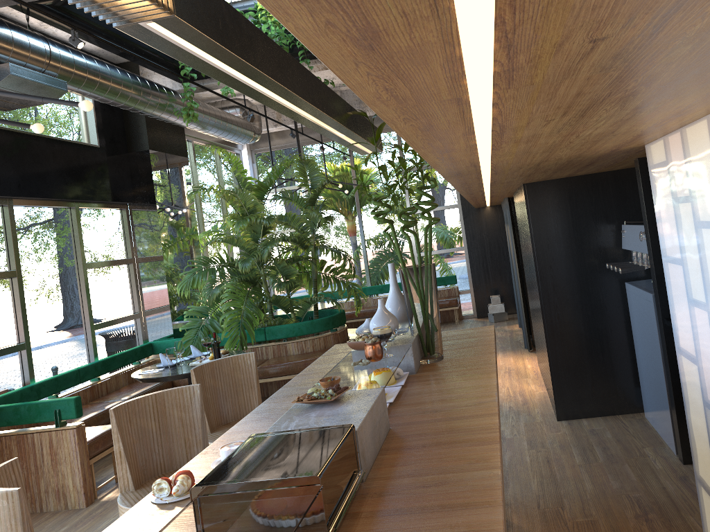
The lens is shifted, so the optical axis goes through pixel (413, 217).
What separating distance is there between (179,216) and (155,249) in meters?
0.71

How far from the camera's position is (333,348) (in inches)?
163

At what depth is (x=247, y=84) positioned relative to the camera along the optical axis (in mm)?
2035

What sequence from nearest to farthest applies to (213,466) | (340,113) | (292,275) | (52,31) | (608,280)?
(213,466), (340,113), (608,280), (52,31), (292,275)

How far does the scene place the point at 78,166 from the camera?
6.90 meters

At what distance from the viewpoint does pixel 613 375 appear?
16.8ft

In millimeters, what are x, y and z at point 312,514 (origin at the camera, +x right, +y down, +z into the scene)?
(-235, 694, 1435)

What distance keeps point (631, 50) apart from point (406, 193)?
34.7 ft

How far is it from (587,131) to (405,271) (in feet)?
4.45

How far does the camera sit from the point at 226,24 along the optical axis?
1.68 metres

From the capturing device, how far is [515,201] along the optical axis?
6.98 meters

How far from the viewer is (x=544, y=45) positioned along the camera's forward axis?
1015mm

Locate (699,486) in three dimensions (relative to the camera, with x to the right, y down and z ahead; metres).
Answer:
(1.43, 1.35, 3.08)

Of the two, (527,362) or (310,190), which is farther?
(310,190)

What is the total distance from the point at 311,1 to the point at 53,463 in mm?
5333

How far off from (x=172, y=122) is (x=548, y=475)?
5963mm

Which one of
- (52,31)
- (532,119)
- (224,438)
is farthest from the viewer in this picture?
(52,31)

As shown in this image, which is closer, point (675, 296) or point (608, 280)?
point (675, 296)

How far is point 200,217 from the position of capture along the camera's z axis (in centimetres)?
989

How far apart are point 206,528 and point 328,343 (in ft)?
21.4

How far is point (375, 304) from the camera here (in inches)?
458

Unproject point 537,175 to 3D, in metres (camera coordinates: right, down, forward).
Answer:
(0.89, -0.29, 4.40)

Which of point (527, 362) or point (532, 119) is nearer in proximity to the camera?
point (532, 119)
